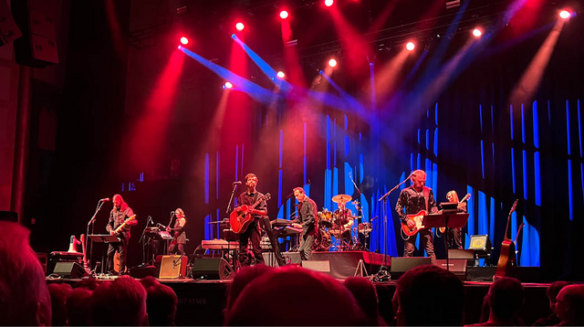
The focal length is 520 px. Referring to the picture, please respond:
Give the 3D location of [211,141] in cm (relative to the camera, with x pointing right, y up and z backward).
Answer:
(-265, 73, -1691)

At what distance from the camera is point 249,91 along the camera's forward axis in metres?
16.6

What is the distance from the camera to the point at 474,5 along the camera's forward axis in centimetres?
1170

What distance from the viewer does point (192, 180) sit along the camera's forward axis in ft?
54.9

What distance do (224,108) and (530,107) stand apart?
904 cm

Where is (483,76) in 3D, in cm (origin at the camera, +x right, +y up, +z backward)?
(495, 225, -1334)

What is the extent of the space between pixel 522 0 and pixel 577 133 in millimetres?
3325

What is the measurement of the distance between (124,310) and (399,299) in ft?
3.86

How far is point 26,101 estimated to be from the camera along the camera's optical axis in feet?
36.4

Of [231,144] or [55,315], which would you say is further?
[231,144]

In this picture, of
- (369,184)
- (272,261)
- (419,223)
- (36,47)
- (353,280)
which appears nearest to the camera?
(353,280)

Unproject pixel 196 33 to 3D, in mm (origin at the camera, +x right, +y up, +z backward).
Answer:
(-2655, 3620, -14352)

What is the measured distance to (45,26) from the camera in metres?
5.27

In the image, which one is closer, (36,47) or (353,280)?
(353,280)

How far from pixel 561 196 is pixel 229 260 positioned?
25.6ft

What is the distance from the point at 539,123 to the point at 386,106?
4.05m

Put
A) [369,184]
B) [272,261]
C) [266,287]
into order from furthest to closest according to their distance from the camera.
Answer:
[369,184] > [272,261] > [266,287]

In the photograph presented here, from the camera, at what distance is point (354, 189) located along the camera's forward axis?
15008 mm

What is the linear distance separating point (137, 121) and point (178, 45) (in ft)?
8.82

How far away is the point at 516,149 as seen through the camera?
41.7 feet

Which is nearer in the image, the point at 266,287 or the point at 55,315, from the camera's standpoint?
the point at 266,287

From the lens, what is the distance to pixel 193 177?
16750 millimetres

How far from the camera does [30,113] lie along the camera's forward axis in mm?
13359
